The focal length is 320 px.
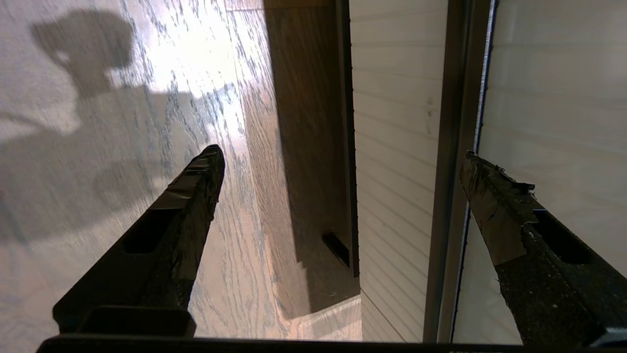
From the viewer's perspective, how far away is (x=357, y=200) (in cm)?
36.3

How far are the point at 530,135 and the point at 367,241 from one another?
22.9cm

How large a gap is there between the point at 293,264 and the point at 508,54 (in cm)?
43.1

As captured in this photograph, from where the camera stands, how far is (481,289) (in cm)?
21.4

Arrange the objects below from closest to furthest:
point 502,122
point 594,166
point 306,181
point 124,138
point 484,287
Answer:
point 594,166 → point 502,122 → point 484,287 → point 124,138 → point 306,181

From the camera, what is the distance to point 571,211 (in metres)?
0.150

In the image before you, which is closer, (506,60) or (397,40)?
(506,60)

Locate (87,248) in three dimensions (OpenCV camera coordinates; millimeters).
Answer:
(-272, 84, 376)

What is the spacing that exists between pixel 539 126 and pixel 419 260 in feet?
0.477

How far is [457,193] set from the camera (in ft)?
0.669

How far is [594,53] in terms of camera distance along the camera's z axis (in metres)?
0.127

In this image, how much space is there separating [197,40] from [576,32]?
0.338 m

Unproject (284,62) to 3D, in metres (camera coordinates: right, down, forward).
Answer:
(-0.037, -0.147, 0.397)

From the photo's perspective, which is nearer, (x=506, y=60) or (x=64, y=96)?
(x=506, y=60)

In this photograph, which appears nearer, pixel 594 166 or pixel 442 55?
pixel 594 166

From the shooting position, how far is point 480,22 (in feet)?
0.527

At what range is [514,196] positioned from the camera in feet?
0.333

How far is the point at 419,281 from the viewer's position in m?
0.269

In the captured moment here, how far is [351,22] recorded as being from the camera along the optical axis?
0.293 m

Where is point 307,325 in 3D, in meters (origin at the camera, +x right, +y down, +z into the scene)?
(-0.012, 0.269, 0.578)

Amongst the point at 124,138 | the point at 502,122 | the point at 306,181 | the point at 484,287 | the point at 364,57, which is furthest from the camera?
the point at 306,181

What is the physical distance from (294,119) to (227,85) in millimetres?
98

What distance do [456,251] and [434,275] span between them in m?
0.032
